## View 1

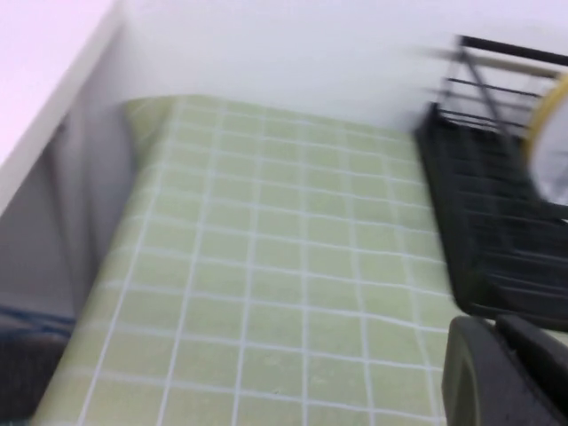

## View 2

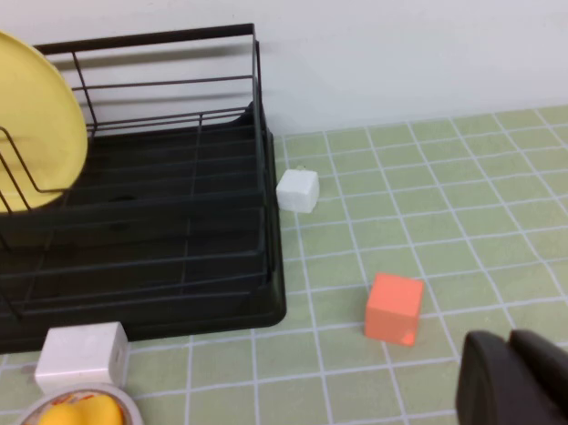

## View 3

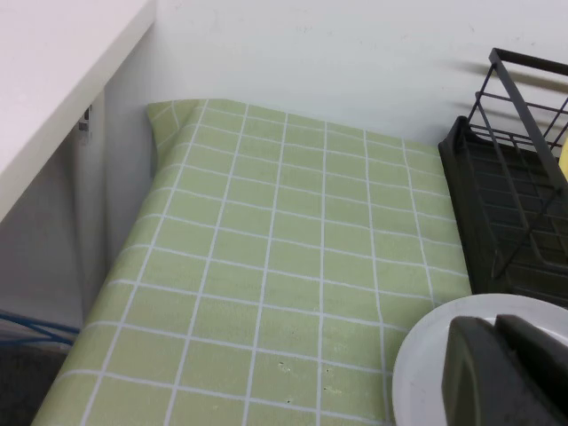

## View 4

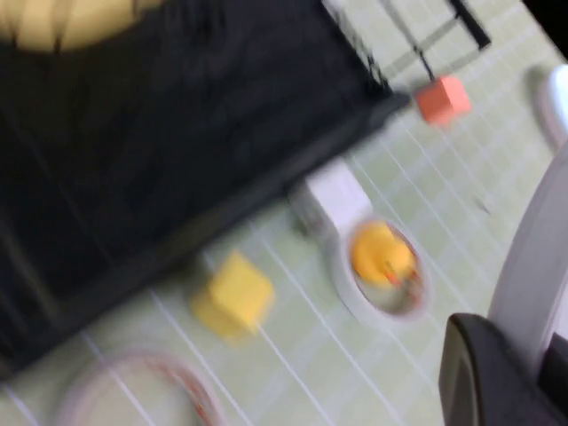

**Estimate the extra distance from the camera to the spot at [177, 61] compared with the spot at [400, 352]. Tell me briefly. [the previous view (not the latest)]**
27.9 cm, approximately.

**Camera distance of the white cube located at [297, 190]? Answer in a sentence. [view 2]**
The camera is 53.9 cm from the white cube located at [297, 190].

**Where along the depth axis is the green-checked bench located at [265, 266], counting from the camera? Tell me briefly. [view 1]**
Roughly 48.9 cm.

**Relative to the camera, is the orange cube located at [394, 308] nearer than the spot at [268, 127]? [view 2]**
Yes

